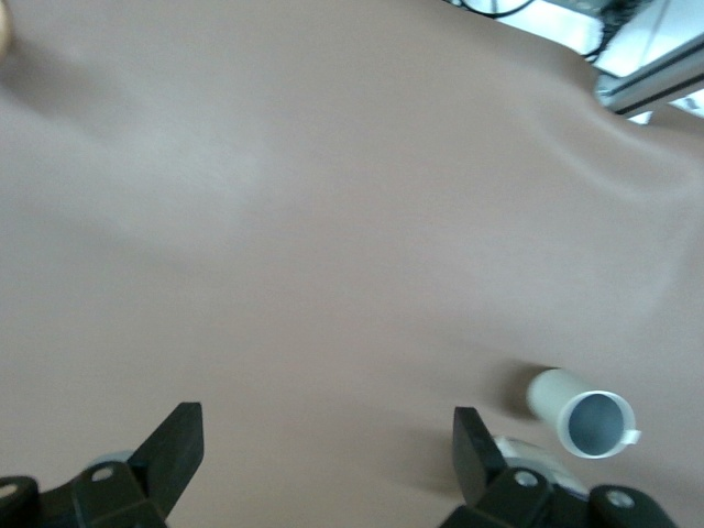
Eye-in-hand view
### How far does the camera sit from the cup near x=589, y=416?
56.0 cm

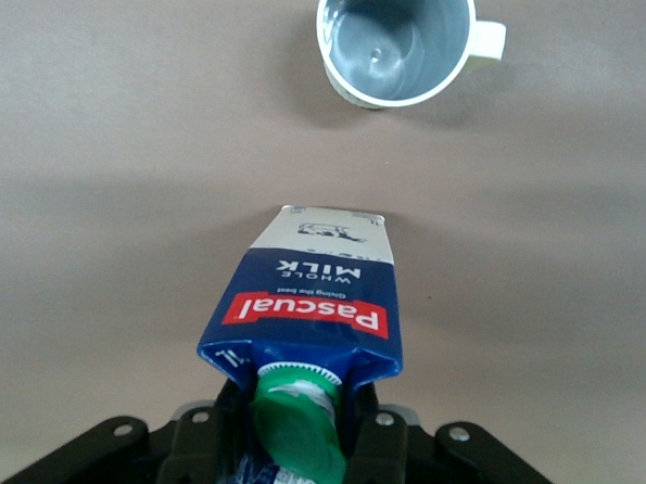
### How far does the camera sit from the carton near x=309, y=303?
15.9 cm

